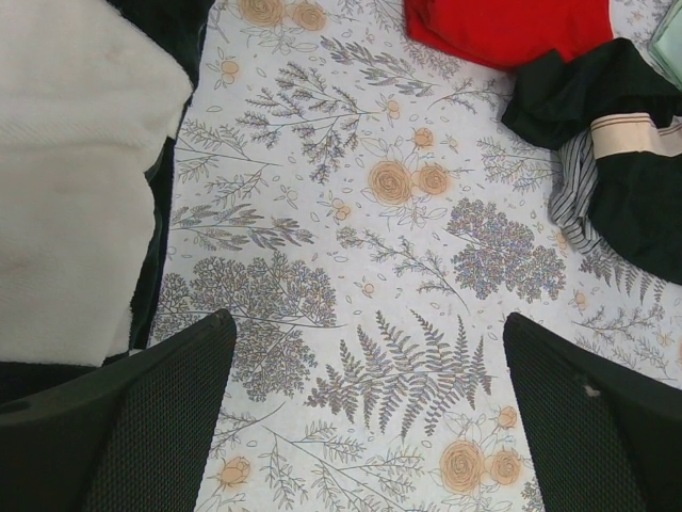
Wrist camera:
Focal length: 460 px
(1) Which of these is closer to the viewer: the spot at pixel (271, 382) or the spot at pixel (602, 415)? Return JSON.
Solution: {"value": "spot at pixel (602, 415)"}
(2) Is the spot at pixel (241, 88) out past 20 cm from the camera? Return JSON.
Solution: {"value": true}
(3) How far do you reckon the spot at pixel (91, 392) is from the spot at pixel (602, 415), in centimeters? Return JSON.
Solution: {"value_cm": 9.5}
(4) Give the depth of the spot at pixel (497, 435) relative to the camera. (Unit: centimeters) Return JSON.
Solution: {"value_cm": 36.7}
(5) Can you tell me which is farther away, the spot at pixel (265, 252) or the spot at pixel (91, 392)? Return JSON.
Solution: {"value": "spot at pixel (265, 252)"}
